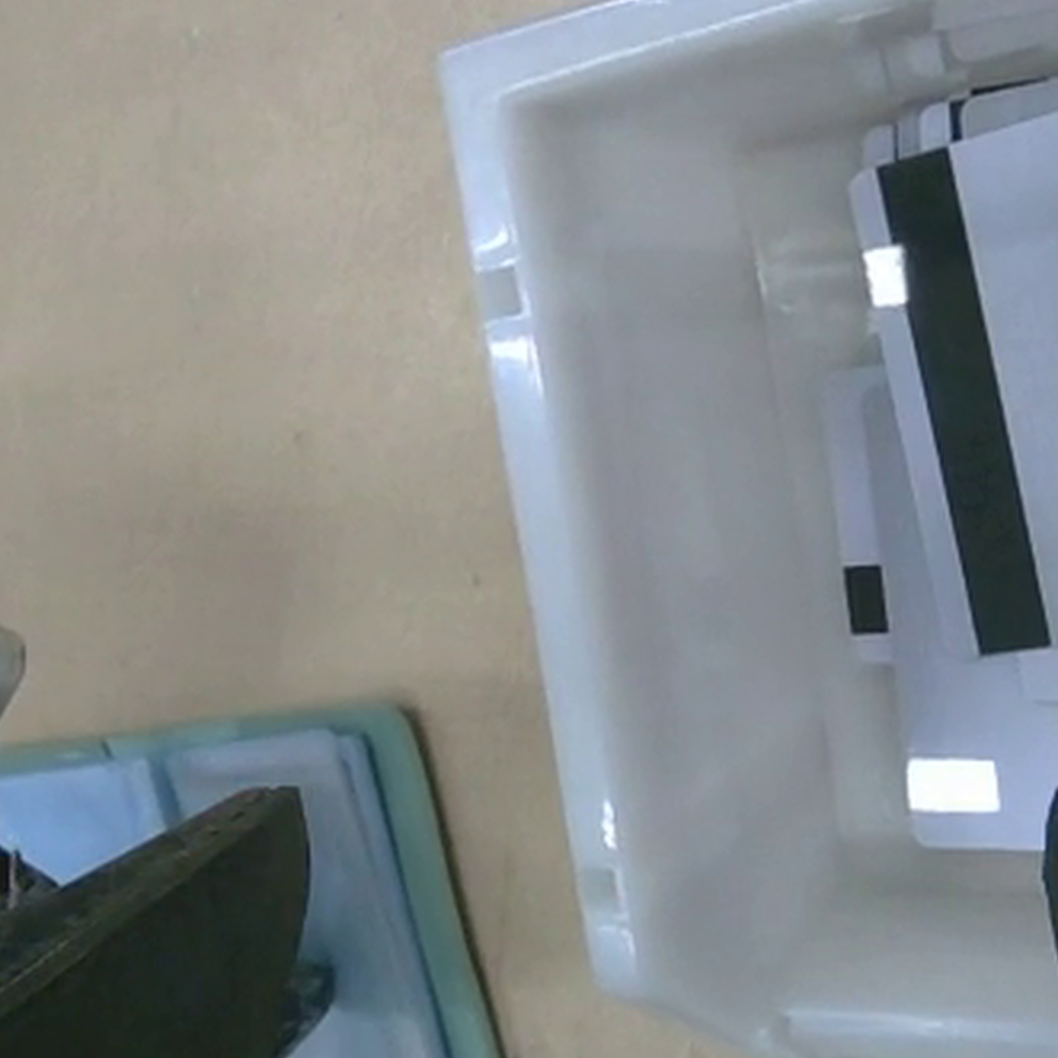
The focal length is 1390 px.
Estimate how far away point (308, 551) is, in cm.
32.4
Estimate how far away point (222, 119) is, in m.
0.311
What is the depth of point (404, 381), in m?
0.302
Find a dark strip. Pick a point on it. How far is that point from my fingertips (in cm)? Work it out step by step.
Where the fingertips would meet: pixel (669, 835), depth ≈ 14.8 cm
Dark strip: pixel (918, 193), depth ≈ 23.2 cm
Ahead = object depth - fingertip depth = 23.2 - 14.8 = 8.4 cm
Right of the fingertips ≈ 4.1 cm
Down from the fingertips ≈ -9.2 cm
Distance = √(ahead² + right² + down²) = √(8.4² + 4.1² + (-9.2)²) = 13.1 cm
